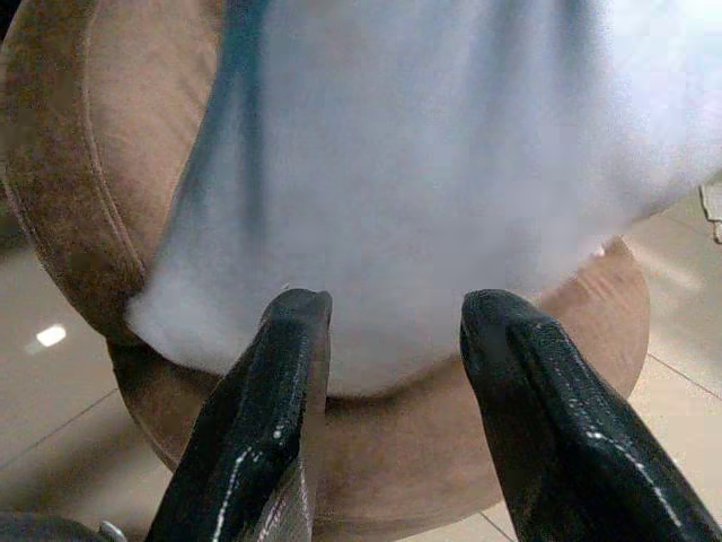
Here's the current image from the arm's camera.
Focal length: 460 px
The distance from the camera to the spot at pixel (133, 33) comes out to 50 cm.
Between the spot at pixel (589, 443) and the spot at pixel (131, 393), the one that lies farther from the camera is the spot at pixel (131, 393).
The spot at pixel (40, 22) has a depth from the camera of 46 cm.
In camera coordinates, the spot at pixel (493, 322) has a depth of 8 cm.
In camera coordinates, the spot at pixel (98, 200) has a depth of 43 cm.
